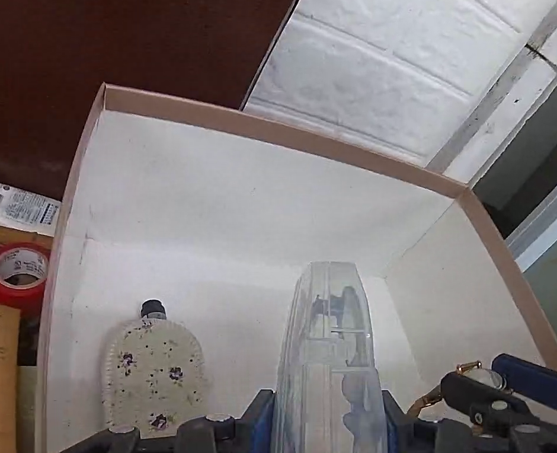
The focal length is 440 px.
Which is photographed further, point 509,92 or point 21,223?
point 509,92

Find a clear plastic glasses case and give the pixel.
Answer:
(329, 366)

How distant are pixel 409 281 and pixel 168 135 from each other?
8.91 inches

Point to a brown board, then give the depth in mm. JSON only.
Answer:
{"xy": [65, 10], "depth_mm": 210}

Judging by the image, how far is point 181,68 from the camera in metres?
0.251

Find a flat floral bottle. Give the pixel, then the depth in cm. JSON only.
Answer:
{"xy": [154, 372], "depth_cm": 22.3}

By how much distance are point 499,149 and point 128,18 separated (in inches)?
13.25

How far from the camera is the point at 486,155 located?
383 mm

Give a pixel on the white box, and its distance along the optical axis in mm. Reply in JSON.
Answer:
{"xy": [237, 200], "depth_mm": 287}

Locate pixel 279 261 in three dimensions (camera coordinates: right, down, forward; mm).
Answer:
(1, 27, 338)

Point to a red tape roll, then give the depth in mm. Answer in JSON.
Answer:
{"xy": [21, 271], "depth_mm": 230}

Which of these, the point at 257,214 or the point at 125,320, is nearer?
the point at 125,320

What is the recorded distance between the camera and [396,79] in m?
0.339

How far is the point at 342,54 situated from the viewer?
12.47 inches

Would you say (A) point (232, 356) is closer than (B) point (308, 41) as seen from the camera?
Yes

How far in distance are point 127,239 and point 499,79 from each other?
0.333 metres

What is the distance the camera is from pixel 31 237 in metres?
0.255

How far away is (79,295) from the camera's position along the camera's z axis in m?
0.251

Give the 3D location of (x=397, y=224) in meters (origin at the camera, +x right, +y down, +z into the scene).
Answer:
(0.091, -0.003, 0.332)

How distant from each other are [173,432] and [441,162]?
12.95 inches

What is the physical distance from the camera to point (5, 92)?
9.16 inches

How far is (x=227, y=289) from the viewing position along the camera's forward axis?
0.304 meters
